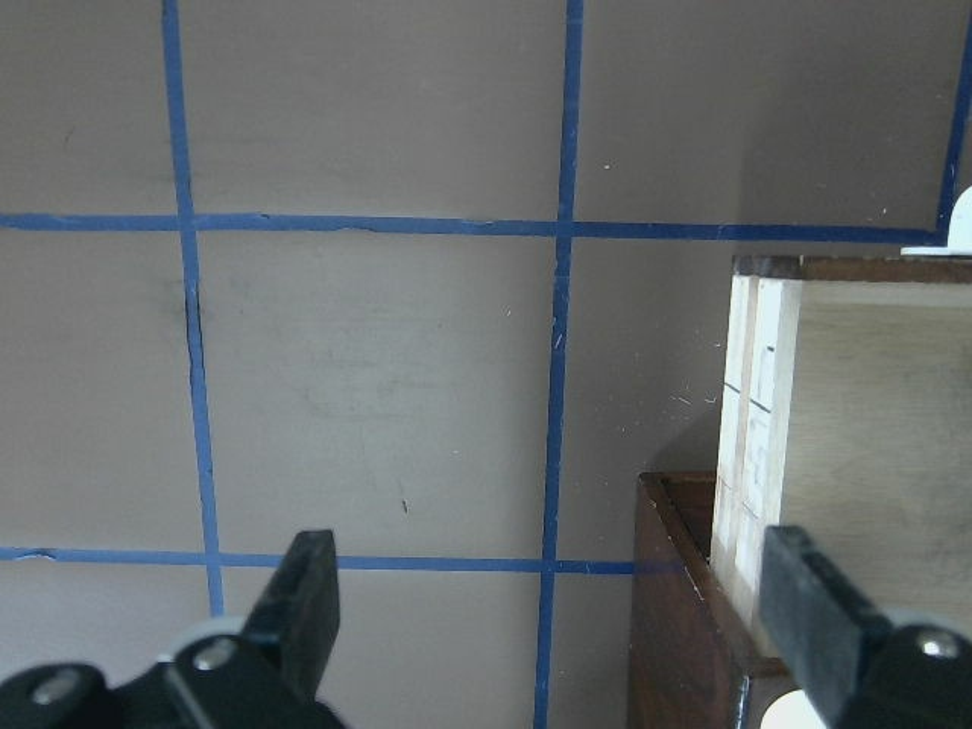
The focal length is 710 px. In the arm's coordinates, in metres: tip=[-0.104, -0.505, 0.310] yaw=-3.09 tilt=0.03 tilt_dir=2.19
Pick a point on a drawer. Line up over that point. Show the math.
Drawer: at (760, 381)
Going straight down, the gripper lands at: (518, 313)
Offset right in the image ≈ 0.104 m
Offset up in the image ≈ -0.008 m
Image right, in the arm's axes = (cos(yaw), sin(yaw)) = (cos(-3.09), sin(-3.09)) = (-0.999, -0.052)
Image up, in the arm's axes = (-sin(yaw), cos(yaw)) = (0.052, -0.999)
Move = offset right · image right + offset up · image up = 0.104 · (-0.999, -0.052) + (-0.008) · (0.052, -0.999) = (-0.104, 0.003) m
Goal = tip + move = (-0.104, -0.505) + (-0.104, 0.003) = (-0.208, -0.502) m
Length of the move = √((-0.104)² + 0.003²) = 0.104 m
Lined up already (within 0.02 m)? 0.104 ≥ 0.02, so no
